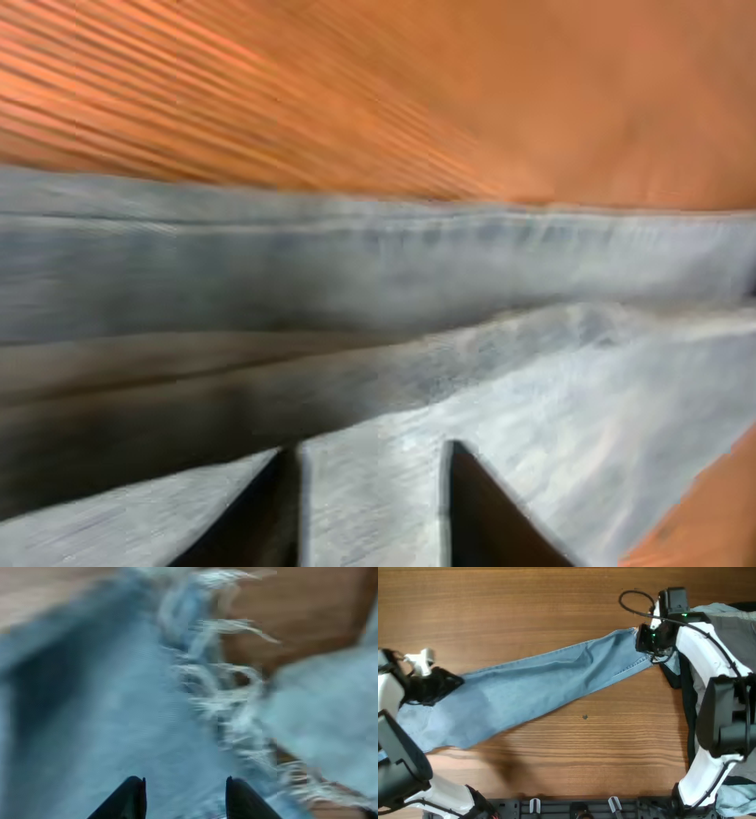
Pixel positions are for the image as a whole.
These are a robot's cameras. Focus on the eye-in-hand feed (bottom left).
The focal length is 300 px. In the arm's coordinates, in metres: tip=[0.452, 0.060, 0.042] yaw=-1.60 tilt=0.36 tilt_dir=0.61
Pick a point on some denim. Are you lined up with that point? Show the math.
Denim: pixel (96, 719)
Where the gripper would land: (207, 740)
Gap right in the picture: about -0.058 m
Gap up in the picture: about 0.005 m
Picture right, in the arm's axes = (cos(yaw), sin(yaw)) = (cos(-1.60), sin(-1.60)) = (-0.029, -1.000)
Picture up, in the arm's axes = (-sin(yaw), cos(yaw)) = (1.000, -0.029)
Move = gap right * picture right + gap up * picture up = -0.058 * (-0.029, -1.000) + 0.005 * (1.000, -0.029) = (0.007, 0.058) m
Target = tip + move = (0.452, 0.060) + (0.007, 0.058) = (0.459, 0.118) m
Length of the move = sqrt(0.007^2 + 0.058^2) = 0.058 m
Lined up (within 0.02 m)? 0.058 >= 0.02, so no
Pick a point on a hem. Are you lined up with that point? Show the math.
Hem: pixel (236, 708)
Where the gripper would land: (207, 740)
Gap right in the picture: about 0.013 m
Gap up in the picture: about 0.017 m
Picture right, in the arm's axes = (cos(yaw), sin(yaw)) = (cos(-1.60), sin(-1.60)) = (-0.029, -1.000)
Picture up, in the arm's axes = (-sin(yaw), cos(yaw)) = (1.000, -0.029)
Move = gap right * picture right + gap up * picture up = 0.013 * (-0.029, -1.000) + 0.017 * (1.000, -0.029) = (0.017, -0.013) m
Target = tip + move = (0.452, 0.060) + (0.017, -0.013) = (0.469, 0.047) m
Length of the move = sqrt(0.017^2 + (-0.013)^2) = 0.021 m
Lined up (within 0.02 m)? 0.021 >= 0.02, so no
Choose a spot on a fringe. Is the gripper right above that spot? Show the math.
Fringe: pixel (210, 654)
Where the gripper would land: (207, 740)
Gap right in the picture: about 0.001 m
Gap up in the picture: about 0.040 m
Picture right, in the arm's axes = (cos(yaw), sin(yaw)) = (cos(-1.60), sin(-1.60)) = (-0.029, -1.000)
Picture up, in the arm's axes = (-sin(yaw), cos(yaw)) = (1.000, -0.029)
Move = gap right * picture right + gap up * picture up = 0.001 * (-0.029, -1.000) + 0.040 * (1.000, -0.029) = (0.040, -0.002) m
Target = tip + move = (0.452, 0.060) + (0.040, -0.002) = (0.492, 0.058) m
Length of the move = sqrt(0.040^2 + (-0.002)^2) = 0.040 m
Lined up (within 0.02 m)? 0.040 >= 0.02, so no
